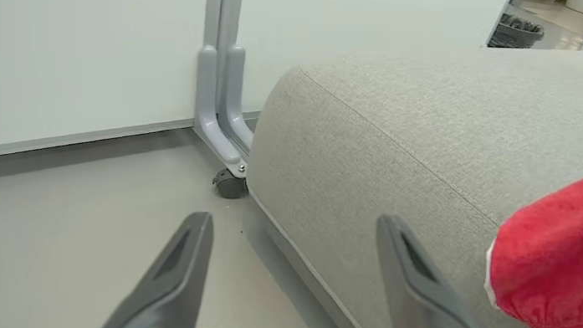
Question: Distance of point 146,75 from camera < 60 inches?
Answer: Yes.

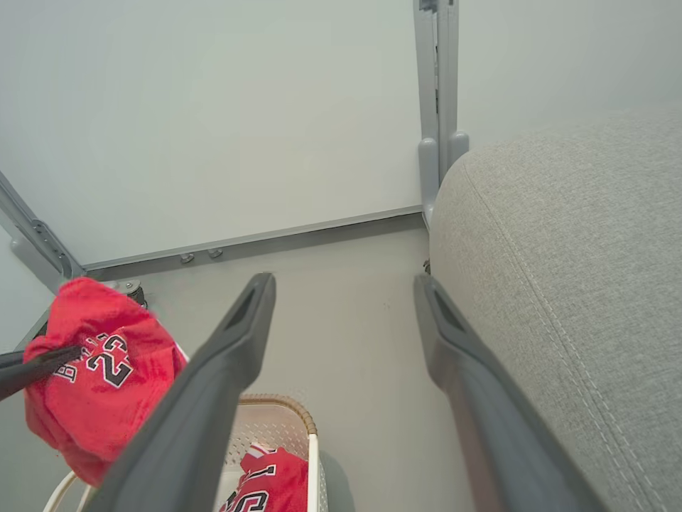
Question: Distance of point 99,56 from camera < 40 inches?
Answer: Yes.

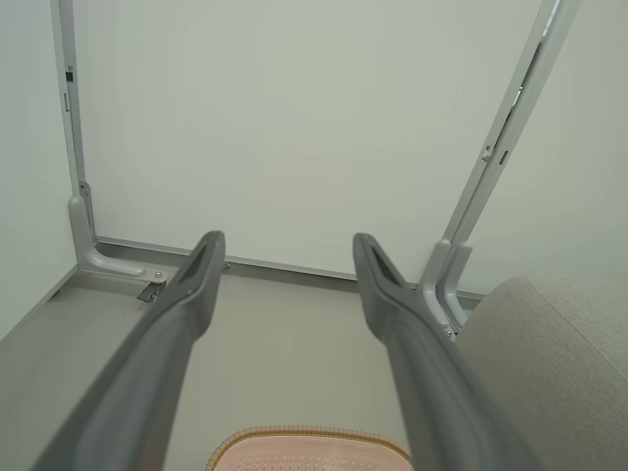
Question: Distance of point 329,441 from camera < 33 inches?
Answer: Yes.

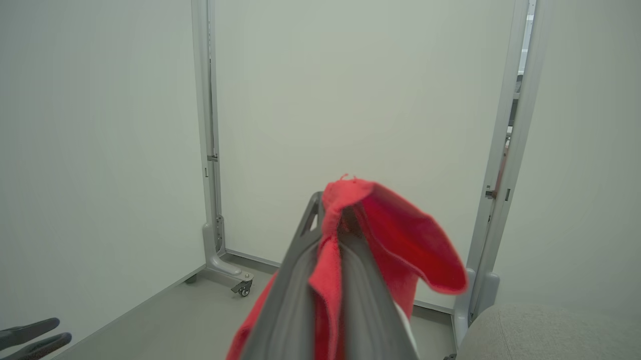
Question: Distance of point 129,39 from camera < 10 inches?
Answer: No.

